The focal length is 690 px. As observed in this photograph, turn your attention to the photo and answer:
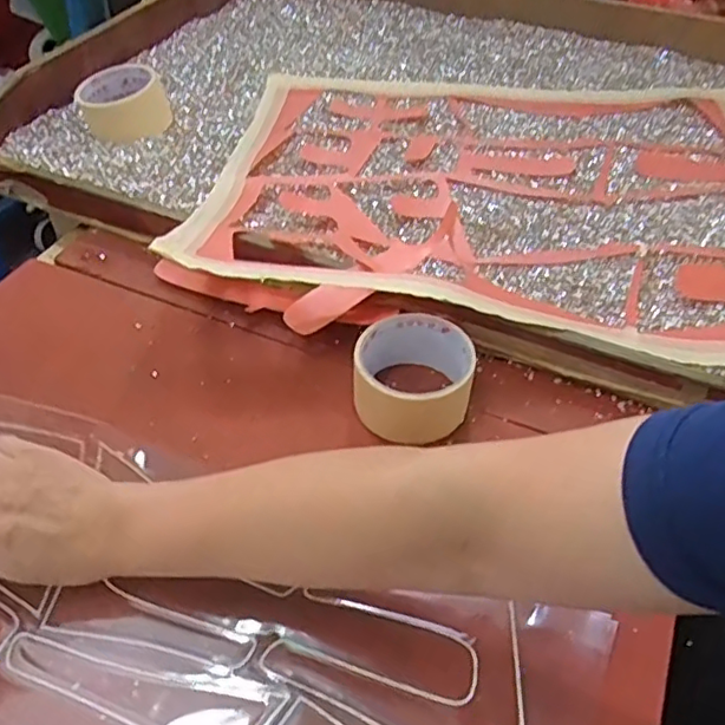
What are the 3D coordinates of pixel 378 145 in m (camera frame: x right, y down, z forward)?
(0.018, -0.243, 0.771)

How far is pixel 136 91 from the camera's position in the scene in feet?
2.541

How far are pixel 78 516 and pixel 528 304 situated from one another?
367 mm

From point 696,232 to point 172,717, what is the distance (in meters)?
0.585

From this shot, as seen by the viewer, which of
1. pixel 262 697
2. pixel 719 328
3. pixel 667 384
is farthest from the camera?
pixel 719 328

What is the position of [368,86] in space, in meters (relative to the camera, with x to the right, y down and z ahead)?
(0.008, -0.347, 0.864)

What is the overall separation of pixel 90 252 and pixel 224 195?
13.9cm

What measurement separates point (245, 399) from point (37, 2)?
123.5 cm

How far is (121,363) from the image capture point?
55.8cm

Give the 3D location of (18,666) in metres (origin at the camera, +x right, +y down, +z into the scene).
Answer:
(-0.196, 0.173, 0.392)

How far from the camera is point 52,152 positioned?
73.2 cm

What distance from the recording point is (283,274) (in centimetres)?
52.1

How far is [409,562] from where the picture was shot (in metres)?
0.336

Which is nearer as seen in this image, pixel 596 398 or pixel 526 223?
pixel 596 398

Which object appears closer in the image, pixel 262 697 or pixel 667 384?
pixel 262 697

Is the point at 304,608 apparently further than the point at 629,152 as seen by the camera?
No

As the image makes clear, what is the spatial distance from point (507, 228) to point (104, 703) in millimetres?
508

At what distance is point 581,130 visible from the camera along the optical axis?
0.786 meters

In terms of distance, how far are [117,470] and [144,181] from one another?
36.1cm

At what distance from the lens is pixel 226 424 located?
0.509m

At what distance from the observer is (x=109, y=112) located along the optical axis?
0.750m

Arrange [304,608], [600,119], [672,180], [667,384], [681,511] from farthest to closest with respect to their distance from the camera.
[600,119]
[672,180]
[667,384]
[304,608]
[681,511]

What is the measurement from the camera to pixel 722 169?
2.328ft
